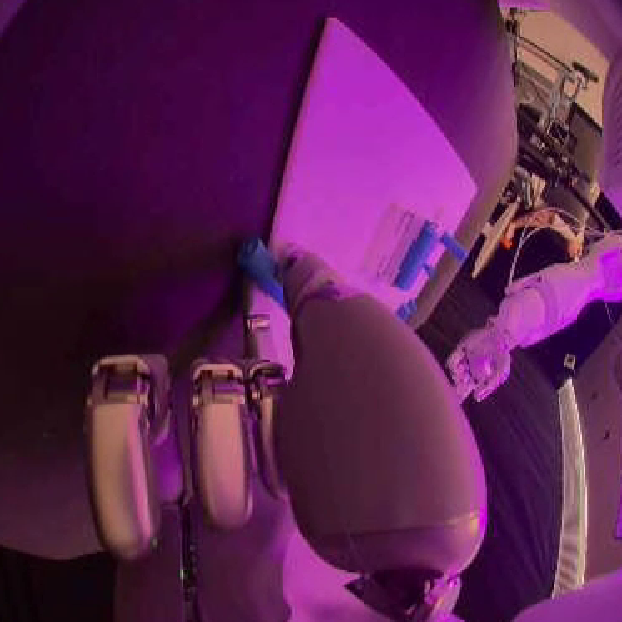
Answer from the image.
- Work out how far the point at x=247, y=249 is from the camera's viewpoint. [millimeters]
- 109 millimeters
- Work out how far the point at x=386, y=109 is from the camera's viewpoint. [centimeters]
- 11.0 centimeters
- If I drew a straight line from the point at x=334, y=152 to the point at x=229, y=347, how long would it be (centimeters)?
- 11.8 centimeters
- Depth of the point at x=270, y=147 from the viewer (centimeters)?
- 8.9 centimeters
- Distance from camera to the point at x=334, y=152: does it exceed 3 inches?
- yes
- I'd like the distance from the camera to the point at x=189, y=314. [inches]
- 4.4 inches
